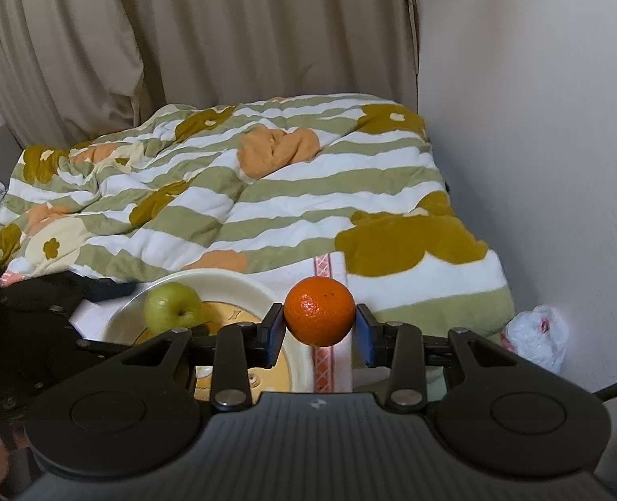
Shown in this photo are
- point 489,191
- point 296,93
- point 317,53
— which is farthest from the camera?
point 296,93

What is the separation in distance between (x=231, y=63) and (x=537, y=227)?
1.233 metres

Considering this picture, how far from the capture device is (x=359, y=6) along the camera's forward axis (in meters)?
0.873

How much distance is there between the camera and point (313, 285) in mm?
135

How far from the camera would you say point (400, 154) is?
0.683 metres

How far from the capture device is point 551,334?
1.362 feet

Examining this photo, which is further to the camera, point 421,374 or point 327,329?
point 327,329

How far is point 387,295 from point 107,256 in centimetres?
63.1

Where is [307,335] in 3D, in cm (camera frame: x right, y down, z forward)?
(0.0, 3.7, 12.9)

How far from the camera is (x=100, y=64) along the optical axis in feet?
2.788

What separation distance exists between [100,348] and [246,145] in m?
0.692

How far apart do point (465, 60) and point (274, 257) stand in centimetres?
72.2

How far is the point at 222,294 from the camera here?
0.860 feet

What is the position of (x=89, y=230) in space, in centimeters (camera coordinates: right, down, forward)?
(-59.6, -4.7, 66.0)

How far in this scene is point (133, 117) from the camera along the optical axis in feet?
3.605

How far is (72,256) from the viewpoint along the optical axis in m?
0.627

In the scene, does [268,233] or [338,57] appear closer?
[268,233]

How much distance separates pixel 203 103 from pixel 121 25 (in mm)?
554

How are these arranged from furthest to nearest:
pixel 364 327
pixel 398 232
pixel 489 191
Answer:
pixel 489 191 > pixel 398 232 > pixel 364 327

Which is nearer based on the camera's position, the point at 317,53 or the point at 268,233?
the point at 268,233

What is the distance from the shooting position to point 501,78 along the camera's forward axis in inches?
19.35

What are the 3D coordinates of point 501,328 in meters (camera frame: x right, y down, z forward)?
(0.264, 0.110, 0.343)

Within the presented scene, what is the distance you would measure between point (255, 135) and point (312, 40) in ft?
1.926
